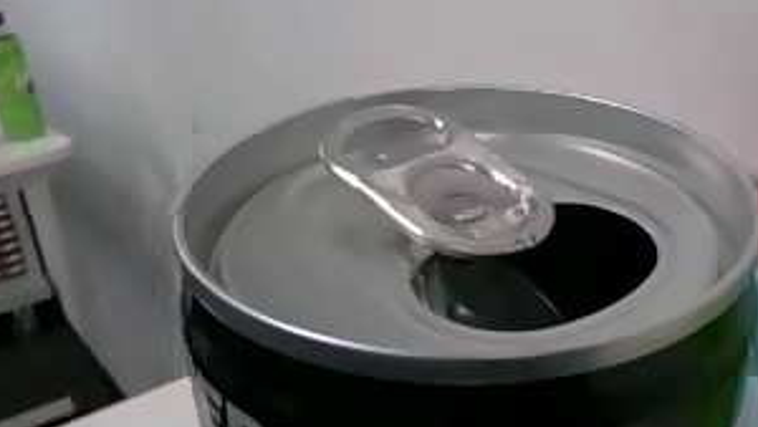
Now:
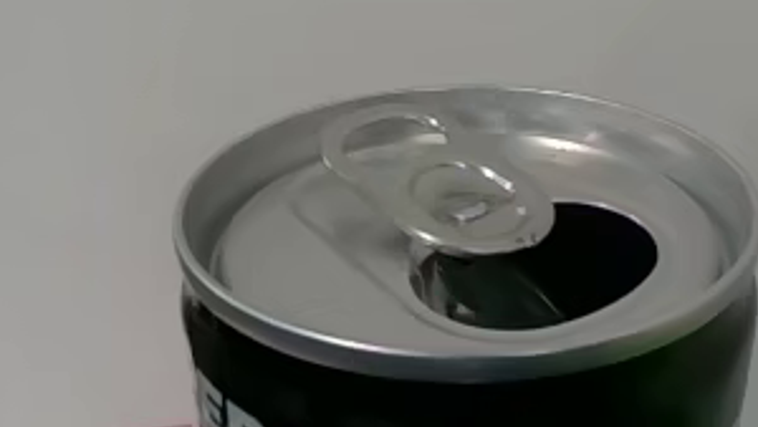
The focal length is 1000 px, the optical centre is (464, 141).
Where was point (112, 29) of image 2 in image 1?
out of view
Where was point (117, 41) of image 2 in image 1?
out of view
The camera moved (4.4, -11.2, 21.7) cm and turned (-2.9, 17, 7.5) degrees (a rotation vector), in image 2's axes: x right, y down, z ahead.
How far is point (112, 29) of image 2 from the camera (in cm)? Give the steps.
In image 1: out of view, so can't triangulate
Estimated depth ≈ 30.2 cm
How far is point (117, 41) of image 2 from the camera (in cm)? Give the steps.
In image 1: out of view, so can't triangulate
Estimated depth ≈ 30.3 cm
